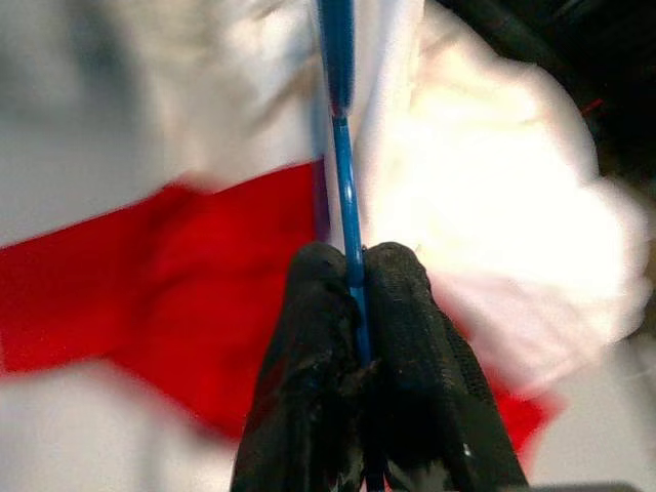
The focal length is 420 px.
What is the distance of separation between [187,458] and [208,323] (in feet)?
0.165

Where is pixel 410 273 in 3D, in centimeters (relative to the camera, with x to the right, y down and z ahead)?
(1.6, 0.6, 8.1)

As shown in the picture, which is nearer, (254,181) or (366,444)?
(366,444)

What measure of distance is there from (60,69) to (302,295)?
21.1 cm

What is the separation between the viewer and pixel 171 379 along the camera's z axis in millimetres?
150

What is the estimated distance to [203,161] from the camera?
193 mm

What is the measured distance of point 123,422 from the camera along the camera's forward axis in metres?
0.148

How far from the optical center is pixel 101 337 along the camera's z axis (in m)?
0.143

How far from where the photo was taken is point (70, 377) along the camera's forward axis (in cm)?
14.4

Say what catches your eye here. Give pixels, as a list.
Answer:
- thin blue hanger (338, 155)

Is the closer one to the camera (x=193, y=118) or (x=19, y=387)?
(x=19, y=387)

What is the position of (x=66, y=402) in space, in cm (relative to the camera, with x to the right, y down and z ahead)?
(-9.0, 5.5, 14.1)

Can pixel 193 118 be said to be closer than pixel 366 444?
No

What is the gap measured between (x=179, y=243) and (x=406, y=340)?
0.129 meters

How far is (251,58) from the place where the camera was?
0.229 m

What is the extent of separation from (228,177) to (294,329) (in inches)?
5.67

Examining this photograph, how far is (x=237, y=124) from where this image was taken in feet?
0.716

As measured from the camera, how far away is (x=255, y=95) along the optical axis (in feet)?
0.739
